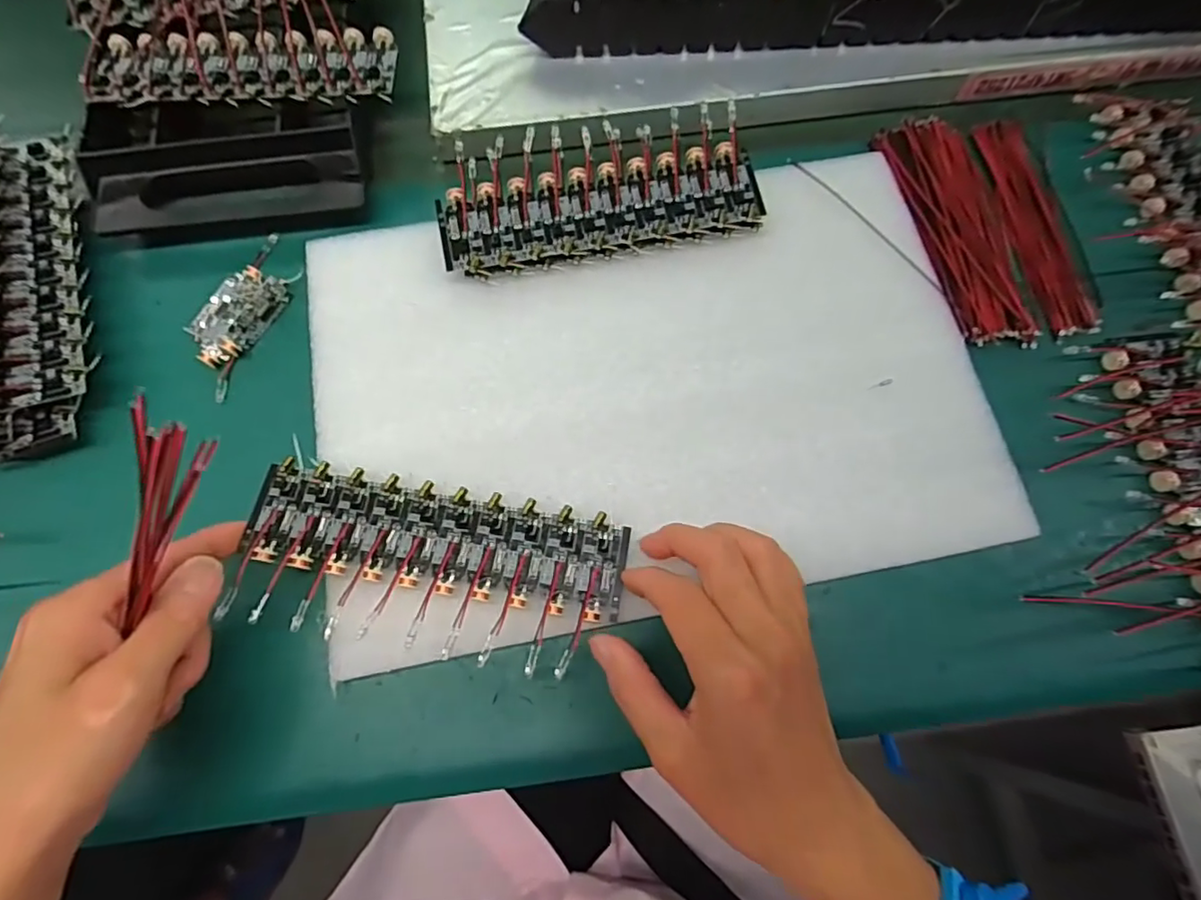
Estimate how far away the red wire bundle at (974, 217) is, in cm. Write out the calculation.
Endpoints: (929, 117), (1033, 342)
Real size: about 13.4 cm
Apparent size = sqrt((1033 - 929)^2 + (342 - 117)^2) = 248 px
Focal length: about 590 px
Distance = focal length * real size / apparent size = 590 * 13.4 / 248 = 31.9 cm
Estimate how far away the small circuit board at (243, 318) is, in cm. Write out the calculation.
Endpoints: (275, 234), (217, 402)
Real size: about 9.0 cm
Apparent size = sqrt((275 - 217)^2 + (402 - 234)^2) = 178 px
Distance = focal length * real size / apparent size = 590 * 9.0 / 178 = 29.8 cm
